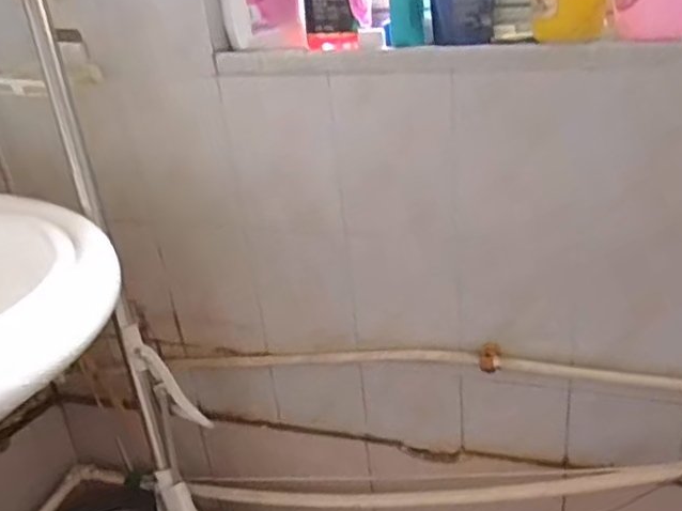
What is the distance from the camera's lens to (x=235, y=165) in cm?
88.1

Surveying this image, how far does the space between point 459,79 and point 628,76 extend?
180 mm

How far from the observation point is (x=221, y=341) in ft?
3.280

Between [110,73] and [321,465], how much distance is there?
63.4 centimetres

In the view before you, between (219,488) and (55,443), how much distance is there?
32.4 centimetres

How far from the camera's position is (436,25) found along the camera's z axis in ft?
2.494

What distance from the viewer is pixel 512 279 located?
80.5 centimetres

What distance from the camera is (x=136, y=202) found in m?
0.954

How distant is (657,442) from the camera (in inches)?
30.89

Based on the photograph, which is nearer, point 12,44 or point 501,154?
point 501,154

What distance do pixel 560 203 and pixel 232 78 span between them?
43.1 centimetres

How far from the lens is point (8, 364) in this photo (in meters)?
0.593

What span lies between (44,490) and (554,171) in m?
0.973

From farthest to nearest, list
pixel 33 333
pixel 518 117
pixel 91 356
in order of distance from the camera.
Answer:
pixel 91 356
pixel 518 117
pixel 33 333

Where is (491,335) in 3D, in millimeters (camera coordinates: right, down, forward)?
(206, 109, 835)

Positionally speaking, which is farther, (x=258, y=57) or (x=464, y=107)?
(x=258, y=57)

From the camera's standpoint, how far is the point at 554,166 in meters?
0.733

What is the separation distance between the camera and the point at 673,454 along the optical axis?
2.552ft

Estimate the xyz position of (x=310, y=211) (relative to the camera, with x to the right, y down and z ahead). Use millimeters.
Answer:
(-34, -55, 865)

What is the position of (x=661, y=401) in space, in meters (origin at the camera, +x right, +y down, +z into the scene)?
(0.422, 0.192, 0.773)

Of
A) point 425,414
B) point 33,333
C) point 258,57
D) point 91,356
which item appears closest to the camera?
point 33,333

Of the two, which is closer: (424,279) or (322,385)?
(424,279)

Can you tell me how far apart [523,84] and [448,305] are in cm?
29.9
